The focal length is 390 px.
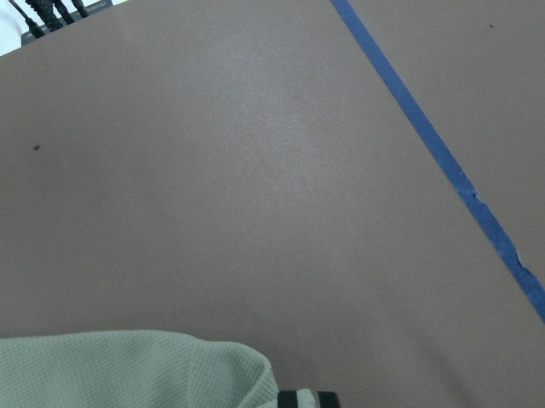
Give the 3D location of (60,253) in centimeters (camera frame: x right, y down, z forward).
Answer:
(-12.1, 2.9, 22.2)

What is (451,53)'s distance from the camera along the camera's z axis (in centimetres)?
24.6

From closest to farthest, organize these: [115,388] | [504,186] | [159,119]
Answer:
[115,388], [504,186], [159,119]

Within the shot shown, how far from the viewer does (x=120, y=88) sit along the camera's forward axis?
25.3 centimetres

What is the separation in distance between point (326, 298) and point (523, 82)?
17.7 cm

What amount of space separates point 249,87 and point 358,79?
68 millimetres

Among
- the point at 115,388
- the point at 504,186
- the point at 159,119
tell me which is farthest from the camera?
the point at 159,119

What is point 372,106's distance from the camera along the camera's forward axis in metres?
0.238

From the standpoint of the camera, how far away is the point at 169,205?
0.746ft

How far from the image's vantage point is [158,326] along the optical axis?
20.7cm

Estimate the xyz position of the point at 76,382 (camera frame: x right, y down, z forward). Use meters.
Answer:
(-0.100, 0.091, 0.198)

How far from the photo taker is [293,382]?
196 millimetres

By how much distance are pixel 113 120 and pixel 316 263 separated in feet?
0.504

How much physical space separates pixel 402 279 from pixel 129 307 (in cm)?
14.5

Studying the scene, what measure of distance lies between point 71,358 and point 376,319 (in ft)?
0.519

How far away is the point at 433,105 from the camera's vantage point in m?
0.236

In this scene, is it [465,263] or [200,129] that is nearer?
[465,263]

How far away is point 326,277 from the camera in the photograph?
210mm

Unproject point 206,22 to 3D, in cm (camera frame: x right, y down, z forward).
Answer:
(-4.5, -12.1, 26.5)

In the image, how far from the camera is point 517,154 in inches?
8.82

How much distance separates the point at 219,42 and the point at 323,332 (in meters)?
0.191

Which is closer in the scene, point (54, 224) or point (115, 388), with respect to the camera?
point (115, 388)

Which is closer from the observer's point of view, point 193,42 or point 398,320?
point 398,320
